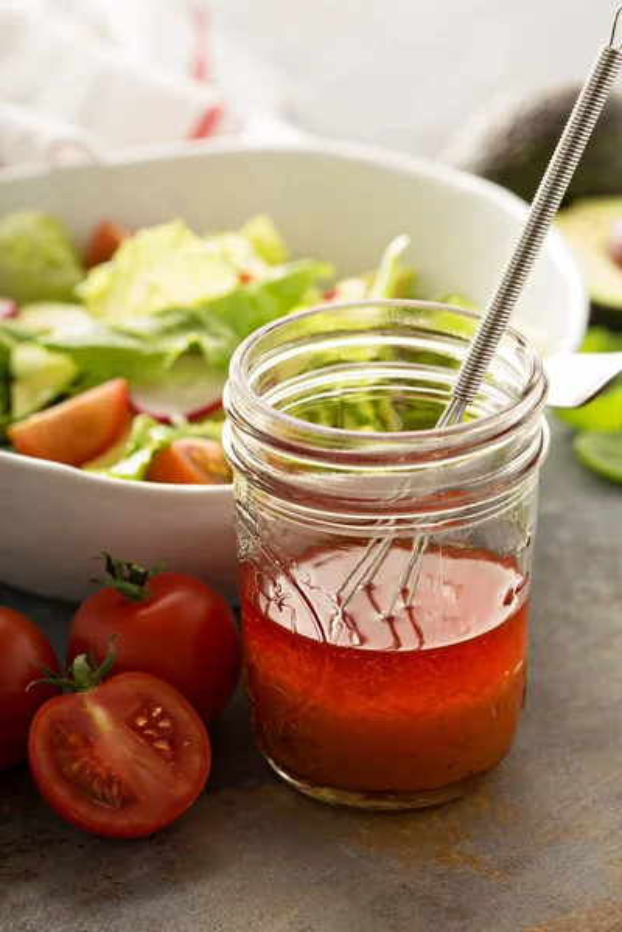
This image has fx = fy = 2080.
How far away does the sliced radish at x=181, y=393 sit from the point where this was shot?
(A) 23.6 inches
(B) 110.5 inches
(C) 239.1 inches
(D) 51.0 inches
(A)

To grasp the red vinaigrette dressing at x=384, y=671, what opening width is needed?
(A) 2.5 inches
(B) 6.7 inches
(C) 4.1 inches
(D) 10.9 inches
(A)

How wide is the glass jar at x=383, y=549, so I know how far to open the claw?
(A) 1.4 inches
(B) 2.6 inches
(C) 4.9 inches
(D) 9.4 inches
(B)

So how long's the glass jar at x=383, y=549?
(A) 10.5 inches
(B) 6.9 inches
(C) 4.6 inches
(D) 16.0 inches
(C)

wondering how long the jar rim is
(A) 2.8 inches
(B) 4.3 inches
(A)

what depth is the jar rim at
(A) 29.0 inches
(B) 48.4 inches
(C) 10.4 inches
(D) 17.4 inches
(D)

